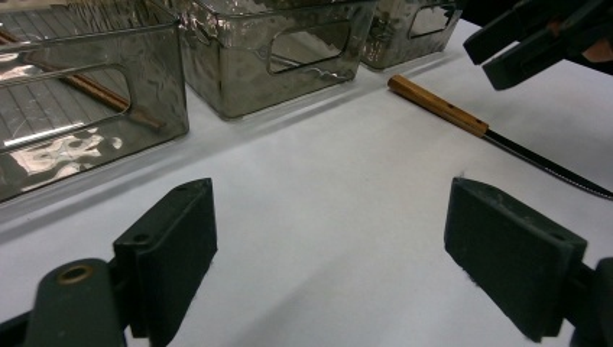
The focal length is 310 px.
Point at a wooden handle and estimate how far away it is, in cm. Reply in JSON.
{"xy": [402, 87], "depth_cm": 29.3}
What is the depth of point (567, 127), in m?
0.311
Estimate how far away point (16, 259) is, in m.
0.139
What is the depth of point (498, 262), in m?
0.077
